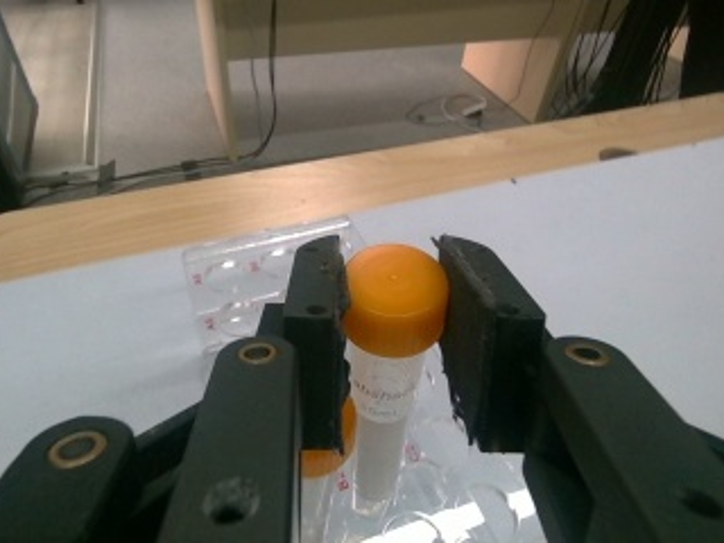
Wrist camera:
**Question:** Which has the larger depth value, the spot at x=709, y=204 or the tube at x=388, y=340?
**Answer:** That's the spot at x=709, y=204.

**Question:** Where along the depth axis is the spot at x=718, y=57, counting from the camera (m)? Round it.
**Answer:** Roughly 1.24 m.

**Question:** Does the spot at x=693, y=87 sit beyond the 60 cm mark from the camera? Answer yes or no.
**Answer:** yes

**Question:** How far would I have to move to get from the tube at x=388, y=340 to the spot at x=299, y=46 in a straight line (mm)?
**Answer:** I get 1461 mm.

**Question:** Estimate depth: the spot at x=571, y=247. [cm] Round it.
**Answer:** Estimated at 34 cm.

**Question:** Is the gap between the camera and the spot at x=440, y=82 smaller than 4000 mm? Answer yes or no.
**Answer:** yes

